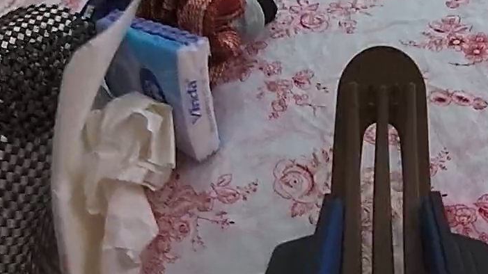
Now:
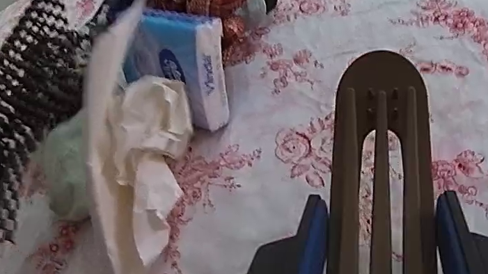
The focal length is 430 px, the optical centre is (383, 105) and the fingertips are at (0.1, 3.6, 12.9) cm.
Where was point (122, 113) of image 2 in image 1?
[99, 135]
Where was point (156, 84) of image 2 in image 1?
[136, 110]
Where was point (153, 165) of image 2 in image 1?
[128, 197]
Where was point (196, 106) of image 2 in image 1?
[181, 134]
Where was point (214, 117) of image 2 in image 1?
[201, 146]
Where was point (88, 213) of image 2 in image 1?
[55, 243]
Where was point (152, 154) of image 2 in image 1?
[127, 186]
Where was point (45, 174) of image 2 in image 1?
[16, 193]
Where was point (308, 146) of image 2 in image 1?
[311, 181]
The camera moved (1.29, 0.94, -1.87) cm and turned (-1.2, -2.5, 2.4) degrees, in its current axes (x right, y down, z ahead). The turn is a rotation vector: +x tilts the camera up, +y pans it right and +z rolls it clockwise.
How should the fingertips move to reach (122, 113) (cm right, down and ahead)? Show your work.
Same point in image 1: (99, 135)
Lens distortion: too large to triangulate
Depth ≈ 15.4 cm
Right of the camera ≈ -10.8 cm
Down from the camera ≈ 0.3 cm
Offset = (right, down, depth) − fingertips = (-10.8, 0.3, 15.4) − (0.1, 3.6, 12.9) = (-10.9, -3.3, 2.5) cm
Between the fingers? no
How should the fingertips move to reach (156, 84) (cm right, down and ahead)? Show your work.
Same point in image 1: (136, 110)
Lens distortion: too large to triangulate
Depth ≈ 17.0 cm
Right of the camera ≈ -9.9 cm
Down from the camera ≈ -0.9 cm
Offset = (right, down, depth) − fingertips = (-9.9, -0.9, 17.0) − (0.1, 3.6, 12.9) = (-10.0, -4.5, 4.1) cm
Between the fingers? no
